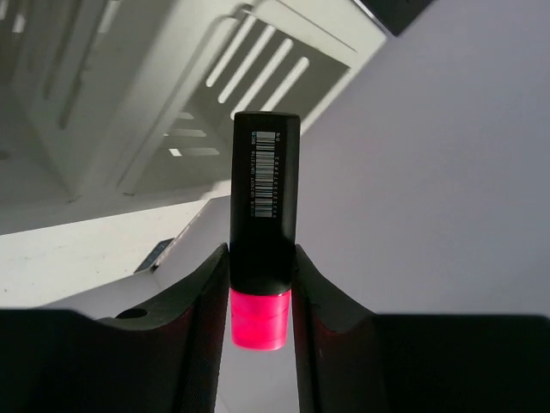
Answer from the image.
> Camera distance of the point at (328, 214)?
46 cm
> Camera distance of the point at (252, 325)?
14 cm
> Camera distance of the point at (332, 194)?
46 cm
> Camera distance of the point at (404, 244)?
41 cm
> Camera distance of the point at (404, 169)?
40 cm
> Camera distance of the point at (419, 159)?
39 cm
